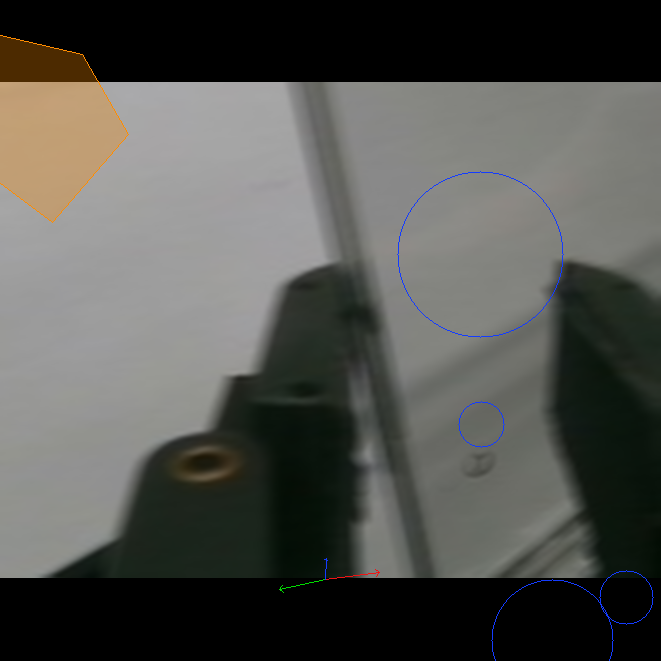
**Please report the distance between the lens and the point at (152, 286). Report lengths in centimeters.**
approx. 18.8 cm

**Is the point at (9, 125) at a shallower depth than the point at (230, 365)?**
no

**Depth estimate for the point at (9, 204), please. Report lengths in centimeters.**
approx. 19.7 cm

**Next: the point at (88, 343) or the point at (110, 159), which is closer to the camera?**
the point at (88, 343)

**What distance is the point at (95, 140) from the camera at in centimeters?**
approx. 21.4 cm

